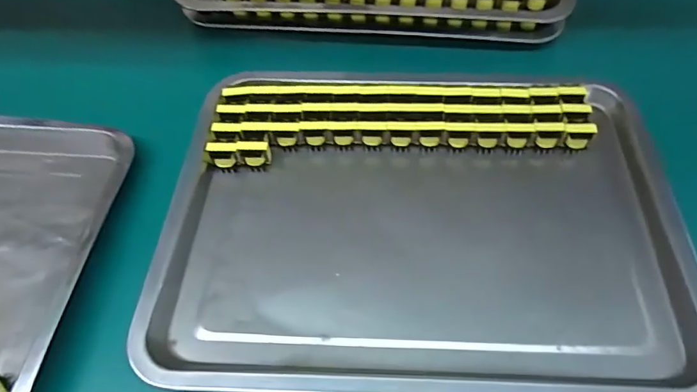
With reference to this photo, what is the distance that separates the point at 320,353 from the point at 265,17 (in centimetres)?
34.9

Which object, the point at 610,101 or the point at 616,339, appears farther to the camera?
the point at 610,101

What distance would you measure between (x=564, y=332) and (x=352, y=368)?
142 mm

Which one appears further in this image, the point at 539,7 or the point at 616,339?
the point at 539,7

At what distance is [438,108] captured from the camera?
39.1 cm

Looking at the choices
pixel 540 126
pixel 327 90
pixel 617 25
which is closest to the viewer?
pixel 540 126

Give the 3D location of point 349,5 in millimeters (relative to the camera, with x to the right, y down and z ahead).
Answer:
(2, -187, 453)

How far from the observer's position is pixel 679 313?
11.38 inches

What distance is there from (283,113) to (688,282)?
1.086 ft

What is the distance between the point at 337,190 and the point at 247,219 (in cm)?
7.6

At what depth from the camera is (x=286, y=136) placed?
1.293 feet

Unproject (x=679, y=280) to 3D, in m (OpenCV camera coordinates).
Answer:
(0.224, 0.058, 0.295)

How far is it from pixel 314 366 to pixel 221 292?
9.0 centimetres

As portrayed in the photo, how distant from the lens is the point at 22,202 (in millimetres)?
393

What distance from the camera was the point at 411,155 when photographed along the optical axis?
39.6cm

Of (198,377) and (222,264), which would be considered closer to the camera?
(198,377)

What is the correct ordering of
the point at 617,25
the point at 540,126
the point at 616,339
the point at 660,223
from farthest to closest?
the point at 617,25
the point at 540,126
the point at 660,223
the point at 616,339

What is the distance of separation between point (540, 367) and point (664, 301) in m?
0.100

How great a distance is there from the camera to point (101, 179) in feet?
1.245

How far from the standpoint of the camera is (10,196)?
39.7 cm

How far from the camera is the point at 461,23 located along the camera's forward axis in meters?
0.460

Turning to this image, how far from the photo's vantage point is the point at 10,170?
0.413 m

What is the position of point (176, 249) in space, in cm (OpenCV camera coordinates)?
(-12.8, 4.0, 34.8)
